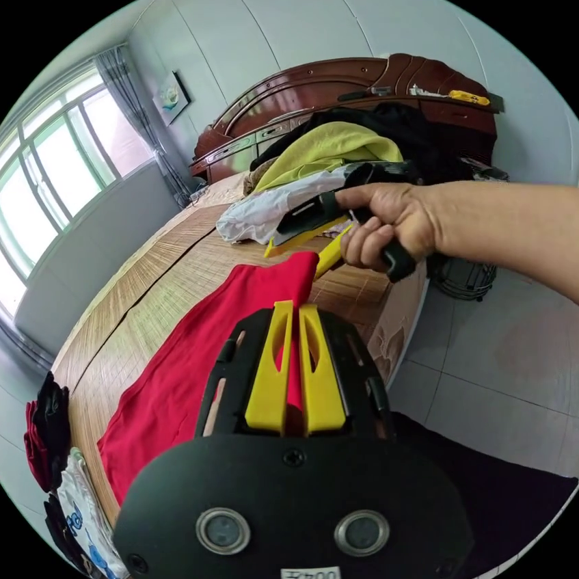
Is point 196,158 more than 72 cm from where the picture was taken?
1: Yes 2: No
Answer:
1: Yes
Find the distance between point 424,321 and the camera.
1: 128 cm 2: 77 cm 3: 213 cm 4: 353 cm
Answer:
2: 77 cm
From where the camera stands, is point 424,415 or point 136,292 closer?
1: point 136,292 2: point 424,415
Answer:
2: point 424,415
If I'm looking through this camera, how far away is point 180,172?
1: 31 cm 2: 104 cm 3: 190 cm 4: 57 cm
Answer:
3: 190 cm
